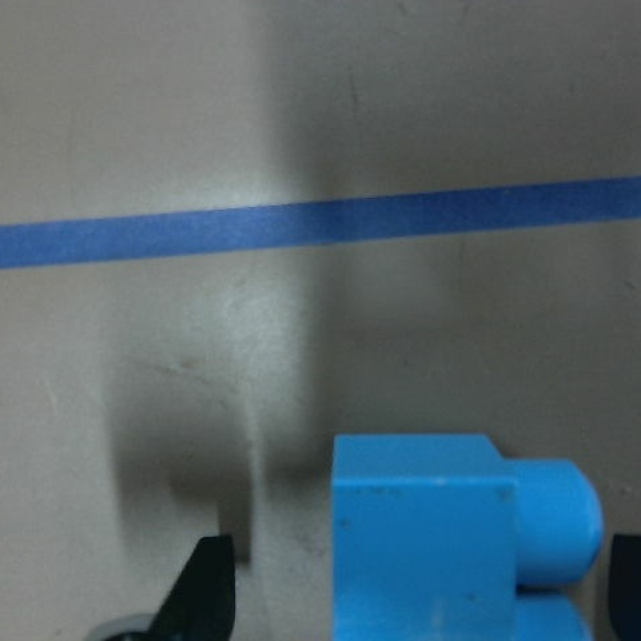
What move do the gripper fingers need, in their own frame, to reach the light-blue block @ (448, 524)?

Right 0.2 centimetres; up 2.2 centimetres; back 3.5 centimetres

